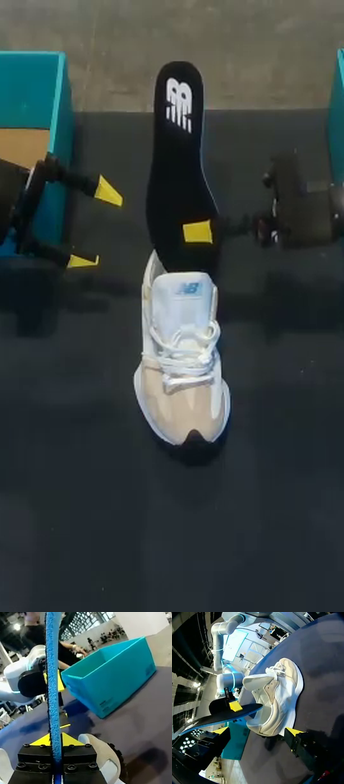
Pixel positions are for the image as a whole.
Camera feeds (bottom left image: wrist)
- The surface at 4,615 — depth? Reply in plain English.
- The surface at 4,615 is at a depth of 3.610m.
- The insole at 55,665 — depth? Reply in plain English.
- The insole at 55,665 is at a depth of 0.069m.
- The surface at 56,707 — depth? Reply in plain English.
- The surface at 56,707 is at a depth of 0.076m.
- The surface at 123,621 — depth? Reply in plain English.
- The surface at 123,621 is at a depth of 4.713m.
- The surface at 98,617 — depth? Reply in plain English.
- The surface at 98,617 is at a depth of 5.893m.
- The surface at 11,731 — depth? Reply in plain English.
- The surface at 11,731 is at a depth of 0.613m.
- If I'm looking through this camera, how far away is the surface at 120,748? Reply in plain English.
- From where the picture was taken, the surface at 120,748 is about 0.226m away.
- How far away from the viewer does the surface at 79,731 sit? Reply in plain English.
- The surface at 79,731 has a depth from the camera of 0.347m.
